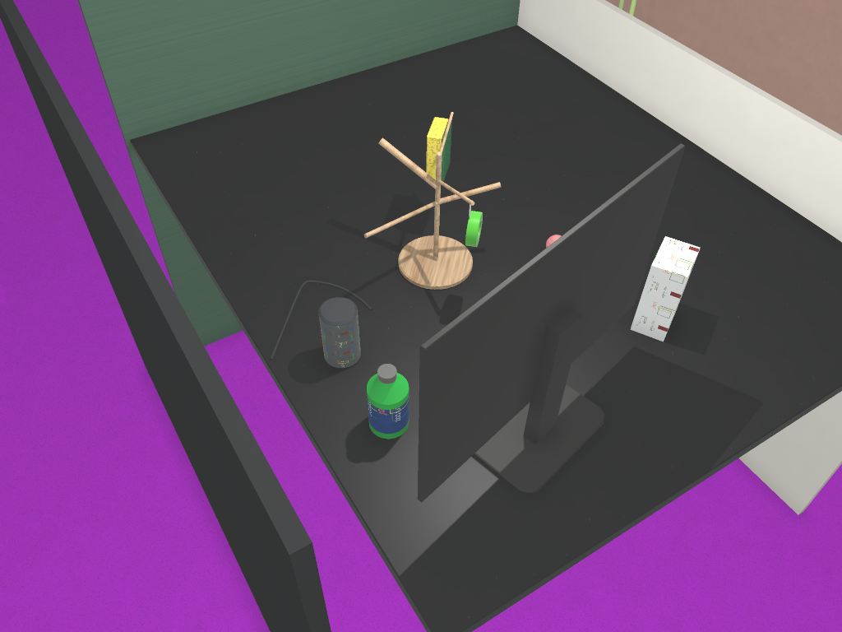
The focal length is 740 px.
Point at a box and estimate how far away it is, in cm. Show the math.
Location: (664, 288)
Edges: (645, 335), (681, 242)
Apparent size = √((681 − 645)² + (335 − 242)²) = 100 px
True size ≈ 18.5 cm
Distance = focal length × true size / apparent size = 740 × 18.5 / 100 = 136.9 cm
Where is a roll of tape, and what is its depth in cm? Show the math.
Location: (474, 229)
Edges: (471, 245), (476, 212)
Apparent size = √((476 − 471)² + (245 − 212)²) = 33 px
True size ≈ 5.7 cm
Distance = focal length × true size / apparent size = 740 × 5.7 / 33 = 127.8 cm
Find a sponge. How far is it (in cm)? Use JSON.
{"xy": [436, 145], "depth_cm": 136.8}
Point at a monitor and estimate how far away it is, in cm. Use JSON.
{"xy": [536, 346], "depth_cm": 104.7}
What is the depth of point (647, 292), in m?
1.318
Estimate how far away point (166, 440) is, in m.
2.143
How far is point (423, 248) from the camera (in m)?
1.524
